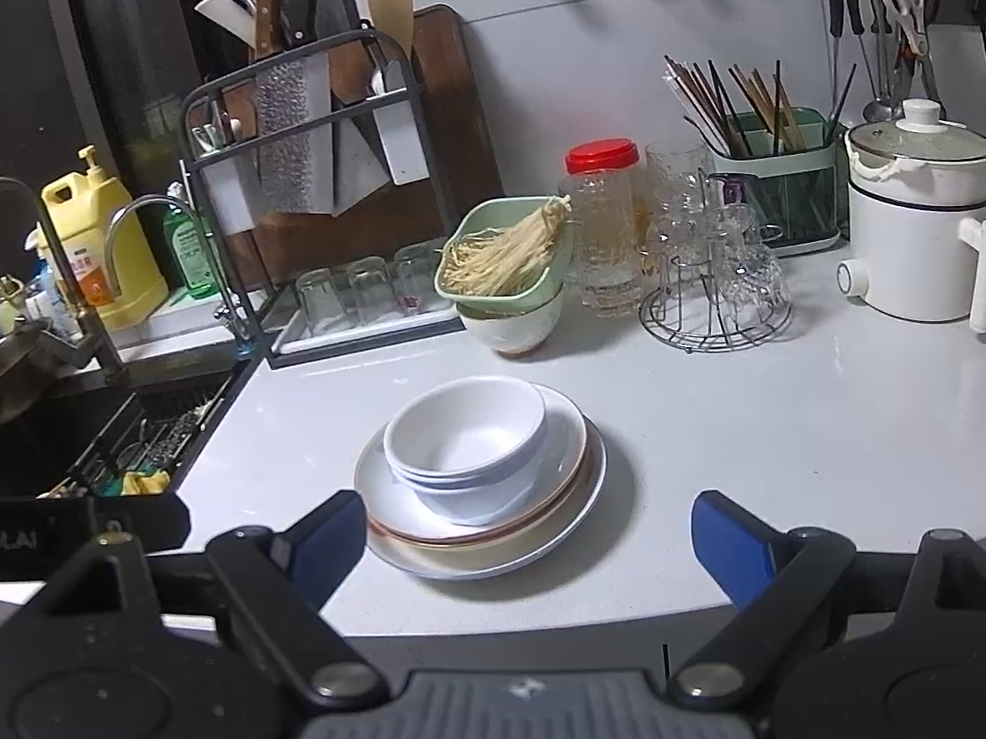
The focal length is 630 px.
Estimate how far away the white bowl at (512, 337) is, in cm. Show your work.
Real size ≈ 8.9 cm
Edge pixels: (470, 333), (557, 321)
Size in the image = √((557 − 470)² + (333 − 321)²) = 88 px
Distance from the camera = focal length × real size / size in the image = 630 × 8.9 / 88 = 63.7 cm
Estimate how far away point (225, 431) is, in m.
0.66
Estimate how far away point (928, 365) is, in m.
0.50
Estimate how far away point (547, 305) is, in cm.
61.6
